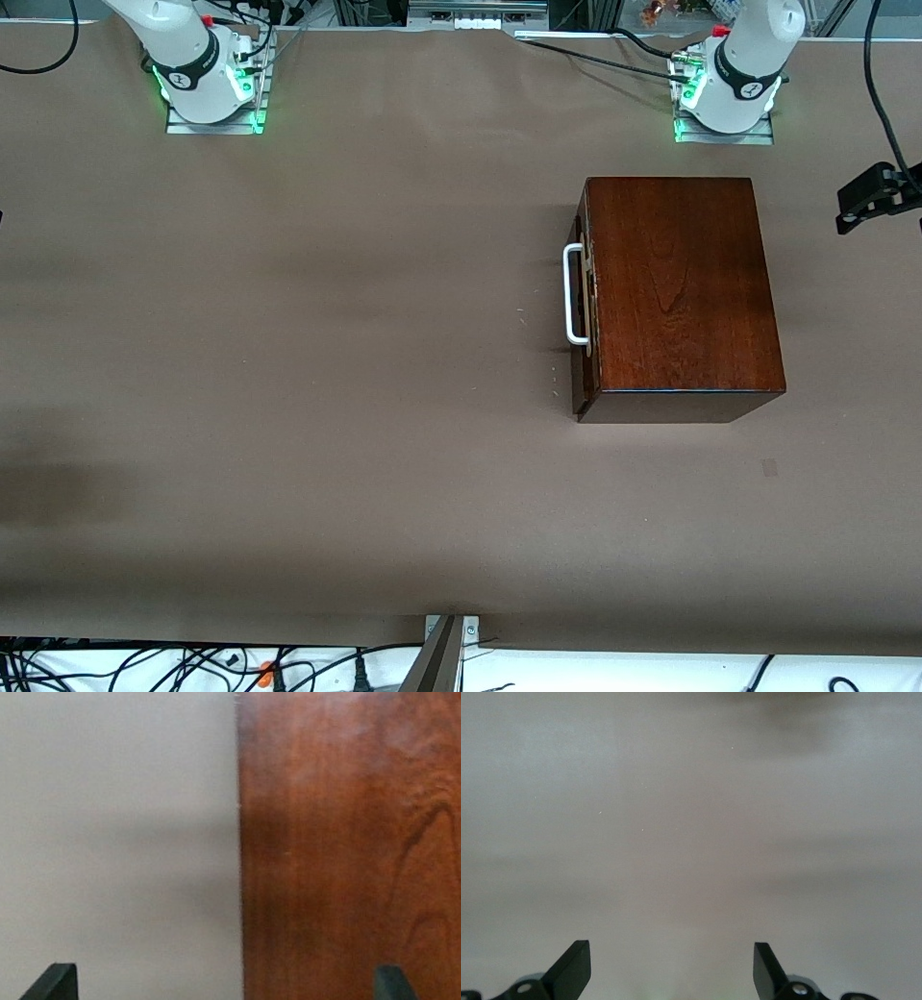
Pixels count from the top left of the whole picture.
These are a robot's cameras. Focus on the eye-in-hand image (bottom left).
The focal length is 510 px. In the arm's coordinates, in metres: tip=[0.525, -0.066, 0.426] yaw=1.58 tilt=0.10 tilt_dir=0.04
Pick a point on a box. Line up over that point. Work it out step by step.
Box: pixel (404, 860)
Going straight down, the gripper lands at: (244, 813)
Gap right in the picture ≈ 0.125 m
Gap up in the picture ≈ -0.040 m
Picture right, in the arm's axes = (cos(yaw), sin(yaw)) = (cos(1.58), sin(1.58)) = (-0.009, 1.000)
Picture up, in the arm's axes = (-sin(yaw), cos(yaw)) = (-1.000, -0.009)
Move = gap right · picture right + gap up · picture up = 0.125 · (-0.009, 1.000) + (-0.040) · (-1.000, -0.009) = (0.039, 0.125) m
New position = tip + move = (0.525, -0.066) + (0.039, 0.125) = (0.564, 0.059) m
Length of the move = √(0.039² + 0.125²) = 0.131 m
Already lined up (within 0.02 m)? 0.131 ≥ 0.02, so no
